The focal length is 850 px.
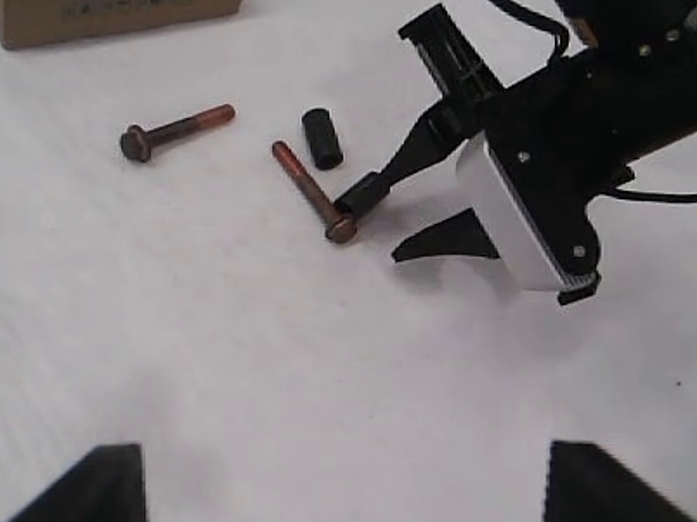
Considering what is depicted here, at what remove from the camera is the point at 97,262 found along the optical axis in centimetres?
44.2

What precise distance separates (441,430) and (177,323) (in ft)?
0.496

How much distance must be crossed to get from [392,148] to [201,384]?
210mm

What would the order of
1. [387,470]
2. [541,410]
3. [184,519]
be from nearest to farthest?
[184,519]
[387,470]
[541,410]

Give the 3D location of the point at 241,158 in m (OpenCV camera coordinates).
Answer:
(-0.063, -0.061, 0.507)

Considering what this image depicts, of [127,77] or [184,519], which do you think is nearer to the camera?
[184,519]

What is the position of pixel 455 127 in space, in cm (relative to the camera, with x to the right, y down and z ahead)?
(5.3, -6.6, 42.5)

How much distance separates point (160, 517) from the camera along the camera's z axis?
38.7cm

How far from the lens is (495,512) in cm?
44.5

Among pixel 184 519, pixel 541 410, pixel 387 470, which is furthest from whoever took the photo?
pixel 541 410

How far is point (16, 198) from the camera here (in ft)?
1.459

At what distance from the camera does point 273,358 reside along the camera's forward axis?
0.447m

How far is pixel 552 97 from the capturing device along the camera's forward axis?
378 millimetres

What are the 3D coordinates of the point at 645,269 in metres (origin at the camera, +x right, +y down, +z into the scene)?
(0.197, 0.006, 0.572)

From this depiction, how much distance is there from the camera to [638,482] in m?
0.104

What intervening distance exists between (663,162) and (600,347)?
182mm

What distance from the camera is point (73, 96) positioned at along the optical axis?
19.26 inches

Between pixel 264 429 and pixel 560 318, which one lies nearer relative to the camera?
pixel 264 429

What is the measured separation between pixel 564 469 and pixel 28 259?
0.373 meters

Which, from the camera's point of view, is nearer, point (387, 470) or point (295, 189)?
point (387, 470)

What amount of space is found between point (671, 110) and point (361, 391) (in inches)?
8.14

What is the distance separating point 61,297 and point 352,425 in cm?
16.1

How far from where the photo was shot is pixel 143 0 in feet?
1.669
